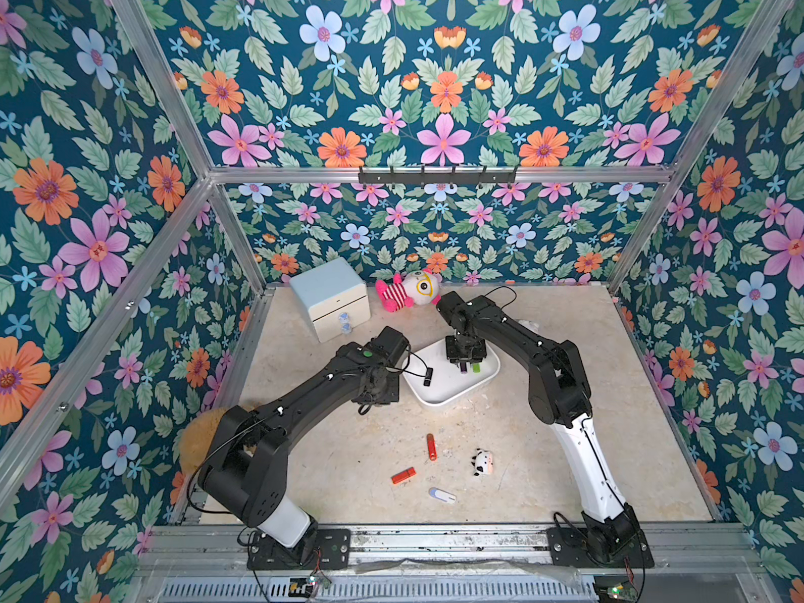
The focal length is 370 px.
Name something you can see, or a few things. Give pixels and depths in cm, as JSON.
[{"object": "red rounded usb drive", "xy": [430, 438], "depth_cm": 90.0}, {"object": "red rectangular usb drive", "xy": [409, 472], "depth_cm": 85.0}, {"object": "white mini drawer cabinet", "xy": [336, 299], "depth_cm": 100.7}, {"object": "white blue usb drive", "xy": [434, 491], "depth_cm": 82.3}, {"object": "small cow plush toy", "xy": [482, 460], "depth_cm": 84.7}, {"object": "black hook rail", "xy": [482, 177], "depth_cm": 94.3}]
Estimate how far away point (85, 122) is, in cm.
63.4
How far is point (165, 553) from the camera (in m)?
0.768
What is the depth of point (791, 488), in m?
0.682
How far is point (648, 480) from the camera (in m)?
0.845
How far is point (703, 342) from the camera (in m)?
0.892
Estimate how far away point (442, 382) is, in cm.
99.0
